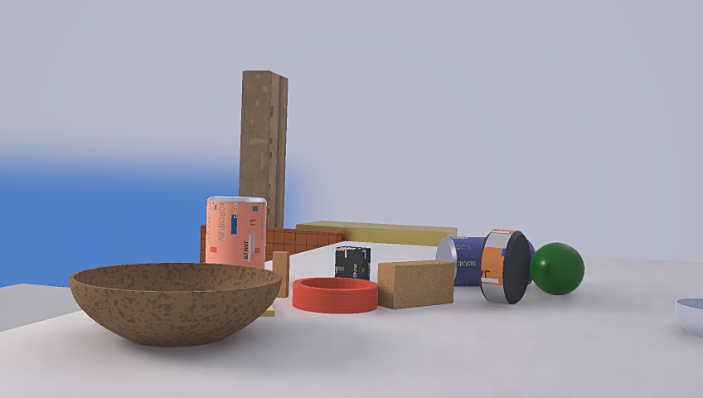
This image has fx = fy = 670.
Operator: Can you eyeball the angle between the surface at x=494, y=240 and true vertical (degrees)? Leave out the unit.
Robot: 48
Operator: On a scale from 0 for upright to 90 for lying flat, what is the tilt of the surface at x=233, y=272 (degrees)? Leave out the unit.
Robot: 11
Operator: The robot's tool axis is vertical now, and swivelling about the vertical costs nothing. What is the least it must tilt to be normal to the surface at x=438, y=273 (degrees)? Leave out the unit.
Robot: 90
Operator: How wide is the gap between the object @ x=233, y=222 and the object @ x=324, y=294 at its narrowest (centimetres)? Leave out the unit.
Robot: 9.4
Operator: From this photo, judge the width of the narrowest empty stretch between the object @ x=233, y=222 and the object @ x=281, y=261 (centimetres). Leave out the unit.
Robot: 5.7
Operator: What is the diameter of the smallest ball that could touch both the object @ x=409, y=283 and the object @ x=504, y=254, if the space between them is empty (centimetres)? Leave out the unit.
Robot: 2.7
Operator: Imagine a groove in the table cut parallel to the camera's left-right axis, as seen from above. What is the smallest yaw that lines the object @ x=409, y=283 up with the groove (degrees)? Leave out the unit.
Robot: 36
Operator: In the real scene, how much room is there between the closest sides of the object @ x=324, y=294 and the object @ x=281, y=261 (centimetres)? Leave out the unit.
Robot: 2.0
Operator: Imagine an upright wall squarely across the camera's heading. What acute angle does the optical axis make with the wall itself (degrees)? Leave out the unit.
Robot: 89
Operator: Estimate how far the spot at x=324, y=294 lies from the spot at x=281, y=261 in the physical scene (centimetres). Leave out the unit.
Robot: 9.9
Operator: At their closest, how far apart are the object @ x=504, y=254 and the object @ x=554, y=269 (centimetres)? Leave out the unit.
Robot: 3.1
